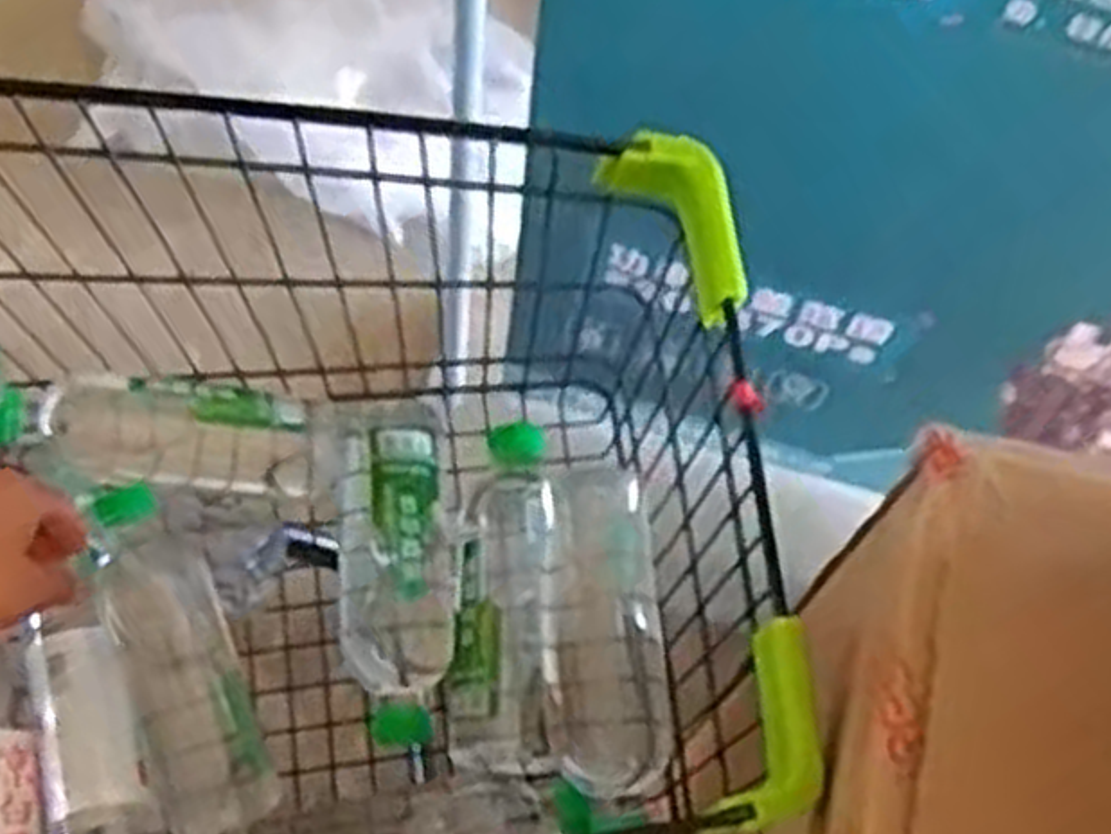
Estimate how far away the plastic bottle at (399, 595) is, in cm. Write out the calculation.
Edge pixels: (385, 401), (410, 746)
True size ≈ 20.1 cm
Apparent size = √((410 - 385)² + (746 - 401)²) = 346 px
Focal length ≈ 1400 px
Distance from the camera = focal length · true size / apparent size = 1400 · 20.1 / 346 = 81.3 cm
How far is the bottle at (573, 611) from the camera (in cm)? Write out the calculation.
Edge pixels: (540, 428), (588, 797)
True size ≈ 20.7 cm
Apparent size = √((588 - 540)² + (797 - 428)²) = 372 px
Distance from the camera = focal length · true size / apparent size = 1400 · 20.7 / 372 = 77.9 cm
